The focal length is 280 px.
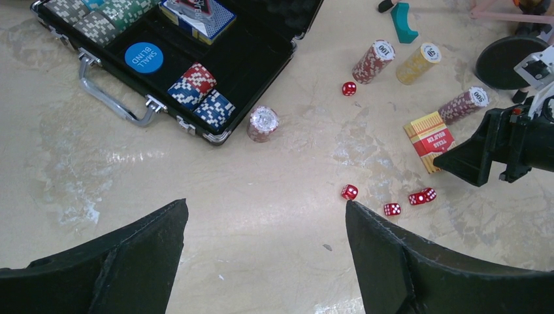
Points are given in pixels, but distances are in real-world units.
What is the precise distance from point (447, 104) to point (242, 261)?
1.419ft

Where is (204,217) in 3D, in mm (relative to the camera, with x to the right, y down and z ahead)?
(-99, 75, 362)

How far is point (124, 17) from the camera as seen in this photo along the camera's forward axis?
374 mm

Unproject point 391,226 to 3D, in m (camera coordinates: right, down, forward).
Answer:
(0.042, 0.025, 0.106)

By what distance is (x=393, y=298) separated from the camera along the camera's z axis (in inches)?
3.44

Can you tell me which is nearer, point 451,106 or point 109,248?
point 109,248

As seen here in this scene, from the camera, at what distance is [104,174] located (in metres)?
0.349

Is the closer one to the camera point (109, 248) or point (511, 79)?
point (109, 248)

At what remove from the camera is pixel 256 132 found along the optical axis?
382 mm

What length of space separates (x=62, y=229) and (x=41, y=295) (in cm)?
33.9

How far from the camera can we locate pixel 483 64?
1.758 feet

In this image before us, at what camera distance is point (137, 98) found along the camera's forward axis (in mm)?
385

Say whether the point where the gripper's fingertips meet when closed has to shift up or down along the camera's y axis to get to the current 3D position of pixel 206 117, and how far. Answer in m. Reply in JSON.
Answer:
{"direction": "up", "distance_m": 0.077}

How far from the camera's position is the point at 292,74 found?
0.459 m

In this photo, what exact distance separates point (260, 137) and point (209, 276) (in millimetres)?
190

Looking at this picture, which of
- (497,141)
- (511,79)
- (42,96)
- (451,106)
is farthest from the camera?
(511,79)

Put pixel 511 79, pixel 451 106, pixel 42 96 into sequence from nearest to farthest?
pixel 42 96
pixel 451 106
pixel 511 79

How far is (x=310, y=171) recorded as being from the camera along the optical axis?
41.7 cm

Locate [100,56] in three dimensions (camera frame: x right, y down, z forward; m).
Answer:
(-0.231, -0.132, 0.356)

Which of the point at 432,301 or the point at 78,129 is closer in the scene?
the point at 432,301

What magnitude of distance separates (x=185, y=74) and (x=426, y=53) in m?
0.377

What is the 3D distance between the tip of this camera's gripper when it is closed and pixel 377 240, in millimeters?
64

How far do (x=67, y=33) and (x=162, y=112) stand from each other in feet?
0.479

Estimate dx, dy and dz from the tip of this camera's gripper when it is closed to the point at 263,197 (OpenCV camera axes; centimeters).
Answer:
(-1.7, 2.8, 24.0)

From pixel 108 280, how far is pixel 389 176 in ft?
1.409

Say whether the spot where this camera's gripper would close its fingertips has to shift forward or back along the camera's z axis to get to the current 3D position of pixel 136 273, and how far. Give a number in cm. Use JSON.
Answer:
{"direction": "back", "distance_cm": 5.4}

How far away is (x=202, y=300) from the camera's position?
0.334 metres
